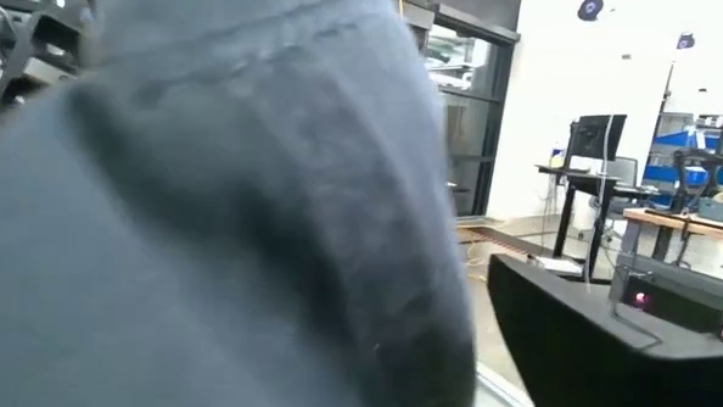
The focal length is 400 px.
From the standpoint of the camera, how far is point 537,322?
0.276 ft

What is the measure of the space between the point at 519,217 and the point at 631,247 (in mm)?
2667

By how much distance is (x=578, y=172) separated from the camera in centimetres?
319.1

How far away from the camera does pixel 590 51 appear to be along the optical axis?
183.87 inches

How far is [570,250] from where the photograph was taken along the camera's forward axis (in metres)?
3.958

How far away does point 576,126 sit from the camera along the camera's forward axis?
3.263 m

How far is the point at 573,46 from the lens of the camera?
477.9 centimetres

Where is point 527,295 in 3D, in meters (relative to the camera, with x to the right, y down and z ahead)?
(0.037, 0.020, 0.087)

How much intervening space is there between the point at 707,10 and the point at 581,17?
115.4cm

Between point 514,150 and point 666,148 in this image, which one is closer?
point 666,148

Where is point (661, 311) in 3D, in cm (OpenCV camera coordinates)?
(171.3, 61.6, 224.6)

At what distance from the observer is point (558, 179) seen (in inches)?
134.75

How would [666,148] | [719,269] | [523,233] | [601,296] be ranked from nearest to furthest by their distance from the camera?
[719,269] < [601,296] < [666,148] < [523,233]

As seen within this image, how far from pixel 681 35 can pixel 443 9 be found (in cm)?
250.9

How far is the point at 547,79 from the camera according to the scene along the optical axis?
498.2 centimetres

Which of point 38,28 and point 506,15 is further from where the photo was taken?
point 506,15

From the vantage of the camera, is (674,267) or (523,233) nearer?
(674,267)

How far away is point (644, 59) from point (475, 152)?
6.956ft

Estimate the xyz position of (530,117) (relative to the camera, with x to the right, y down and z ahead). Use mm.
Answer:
(2200, -1121, 5135)

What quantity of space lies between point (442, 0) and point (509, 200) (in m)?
2.672

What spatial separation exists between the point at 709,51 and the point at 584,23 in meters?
1.255

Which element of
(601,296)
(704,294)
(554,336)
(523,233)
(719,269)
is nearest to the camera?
(554,336)

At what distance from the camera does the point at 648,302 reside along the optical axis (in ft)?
7.525
